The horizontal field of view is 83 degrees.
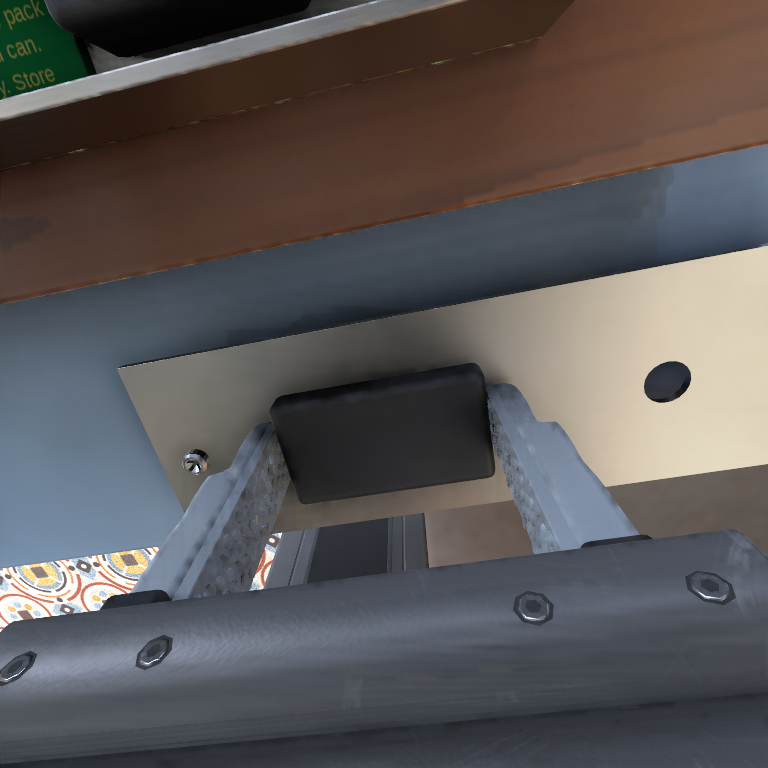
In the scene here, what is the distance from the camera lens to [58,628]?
0.216ft

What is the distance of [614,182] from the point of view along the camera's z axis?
0.15 m

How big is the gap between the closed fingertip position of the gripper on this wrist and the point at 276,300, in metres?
0.07

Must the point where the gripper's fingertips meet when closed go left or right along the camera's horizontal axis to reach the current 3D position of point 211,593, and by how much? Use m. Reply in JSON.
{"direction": "left", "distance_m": 0.037}

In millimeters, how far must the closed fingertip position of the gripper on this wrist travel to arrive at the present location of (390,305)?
47

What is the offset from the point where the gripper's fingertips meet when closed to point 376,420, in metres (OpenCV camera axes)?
(-0.003, -0.004, -0.013)

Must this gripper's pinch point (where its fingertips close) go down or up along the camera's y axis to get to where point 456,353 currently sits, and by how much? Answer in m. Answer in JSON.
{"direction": "up", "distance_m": 0.026}

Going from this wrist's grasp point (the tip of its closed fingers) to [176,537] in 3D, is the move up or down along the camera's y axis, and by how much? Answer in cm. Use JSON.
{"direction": "down", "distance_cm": 2.0}

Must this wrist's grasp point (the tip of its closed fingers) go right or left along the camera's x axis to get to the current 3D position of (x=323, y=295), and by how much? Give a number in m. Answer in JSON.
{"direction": "left", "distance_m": 0.023}

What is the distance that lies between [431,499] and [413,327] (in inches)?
2.67

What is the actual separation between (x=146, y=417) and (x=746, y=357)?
0.20 meters

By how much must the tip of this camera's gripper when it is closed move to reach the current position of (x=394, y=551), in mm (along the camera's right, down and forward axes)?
(14, 213, 441)

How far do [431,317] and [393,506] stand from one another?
0.246 feet

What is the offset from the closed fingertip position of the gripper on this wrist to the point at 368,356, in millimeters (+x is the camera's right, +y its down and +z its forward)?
(-5, -25, -9)

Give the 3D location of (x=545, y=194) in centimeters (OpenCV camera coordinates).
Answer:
(5.5, -6.5, 14.9)

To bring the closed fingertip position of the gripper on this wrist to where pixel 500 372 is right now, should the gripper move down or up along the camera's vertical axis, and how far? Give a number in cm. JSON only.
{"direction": "up", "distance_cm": 1.9}

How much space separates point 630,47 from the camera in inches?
3.80

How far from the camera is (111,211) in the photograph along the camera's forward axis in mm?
113

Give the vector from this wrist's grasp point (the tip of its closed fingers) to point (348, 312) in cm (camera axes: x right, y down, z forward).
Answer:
(-1.4, -4.3, 1.5)

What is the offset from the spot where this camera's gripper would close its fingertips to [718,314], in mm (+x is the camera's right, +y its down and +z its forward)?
(103, -37, -18)
